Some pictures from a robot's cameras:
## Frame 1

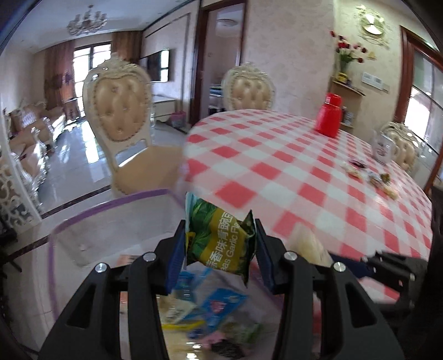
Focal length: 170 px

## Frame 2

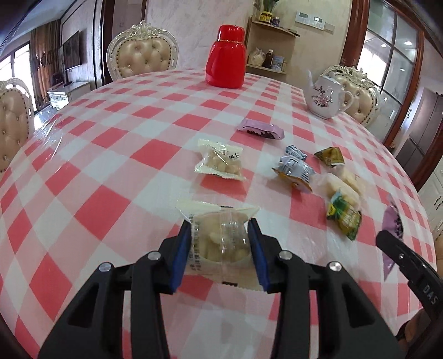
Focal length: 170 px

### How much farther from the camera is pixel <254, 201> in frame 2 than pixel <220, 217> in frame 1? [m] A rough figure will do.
0.09 m.

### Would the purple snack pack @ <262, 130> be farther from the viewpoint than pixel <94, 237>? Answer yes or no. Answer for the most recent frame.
Yes.

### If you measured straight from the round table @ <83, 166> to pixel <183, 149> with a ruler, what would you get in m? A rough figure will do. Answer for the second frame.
0.16 m.

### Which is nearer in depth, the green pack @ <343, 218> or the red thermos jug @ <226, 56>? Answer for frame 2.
The green pack.

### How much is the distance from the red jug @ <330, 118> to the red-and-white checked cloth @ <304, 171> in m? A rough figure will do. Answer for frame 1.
0.56 m.

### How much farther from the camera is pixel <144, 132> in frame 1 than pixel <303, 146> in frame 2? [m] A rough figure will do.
0.70 m.

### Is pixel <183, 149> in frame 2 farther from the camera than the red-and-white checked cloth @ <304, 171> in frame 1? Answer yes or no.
No.

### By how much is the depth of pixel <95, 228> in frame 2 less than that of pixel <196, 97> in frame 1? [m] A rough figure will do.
2.40 m.

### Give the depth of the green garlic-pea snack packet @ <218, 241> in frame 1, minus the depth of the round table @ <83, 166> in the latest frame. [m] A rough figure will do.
-0.09 m.

